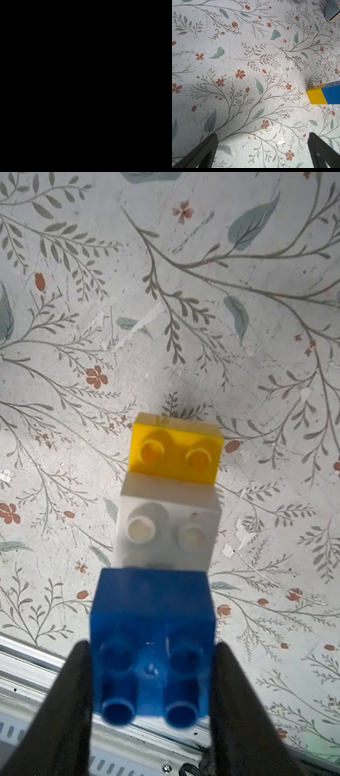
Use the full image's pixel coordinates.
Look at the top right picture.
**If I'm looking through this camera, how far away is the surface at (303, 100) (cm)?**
20.5

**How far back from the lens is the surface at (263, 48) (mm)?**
198

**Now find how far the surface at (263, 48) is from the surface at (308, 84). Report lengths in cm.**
13.3

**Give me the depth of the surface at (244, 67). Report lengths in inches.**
7.0

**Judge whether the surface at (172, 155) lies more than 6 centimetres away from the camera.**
yes

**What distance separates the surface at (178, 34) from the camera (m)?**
0.155

